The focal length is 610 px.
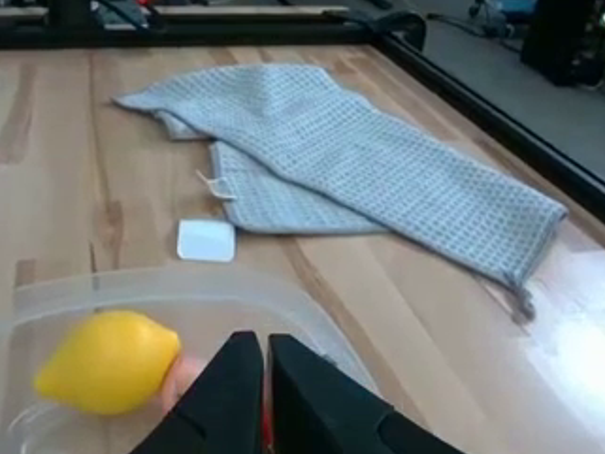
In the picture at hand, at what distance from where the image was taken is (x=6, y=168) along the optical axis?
17.38 inches

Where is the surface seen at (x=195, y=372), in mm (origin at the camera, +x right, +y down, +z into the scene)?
(-42, 56, 233)

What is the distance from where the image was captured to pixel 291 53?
74.9 cm

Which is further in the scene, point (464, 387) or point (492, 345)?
point (492, 345)

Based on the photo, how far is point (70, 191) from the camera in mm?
424

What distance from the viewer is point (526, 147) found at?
1.811 ft

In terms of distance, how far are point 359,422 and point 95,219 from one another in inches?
14.08

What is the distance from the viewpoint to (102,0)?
698 mm

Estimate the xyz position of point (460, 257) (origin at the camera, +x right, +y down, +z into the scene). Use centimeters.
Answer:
(9.9, 2.0, 40.9)

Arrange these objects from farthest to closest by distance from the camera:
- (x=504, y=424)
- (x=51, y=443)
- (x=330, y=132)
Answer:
(x=330, y=132) → (x=504, y=424) → (x=51, y=443)

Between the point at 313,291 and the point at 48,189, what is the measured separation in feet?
0.683

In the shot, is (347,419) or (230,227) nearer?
(347,419)

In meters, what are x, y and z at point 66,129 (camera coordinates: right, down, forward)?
(-0.203, -0.085, 0.510)

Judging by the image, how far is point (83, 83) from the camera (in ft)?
1.956

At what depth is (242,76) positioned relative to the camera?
0.604 metres

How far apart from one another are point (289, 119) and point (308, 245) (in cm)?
17.3

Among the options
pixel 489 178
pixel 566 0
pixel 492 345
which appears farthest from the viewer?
pixel 566 0

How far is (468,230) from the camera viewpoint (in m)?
0.435

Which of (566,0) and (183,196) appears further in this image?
(566,0)

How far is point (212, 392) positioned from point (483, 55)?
4122 mm

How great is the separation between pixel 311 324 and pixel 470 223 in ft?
0.529

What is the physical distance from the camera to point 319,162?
0.494 meters

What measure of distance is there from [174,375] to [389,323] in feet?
0.494
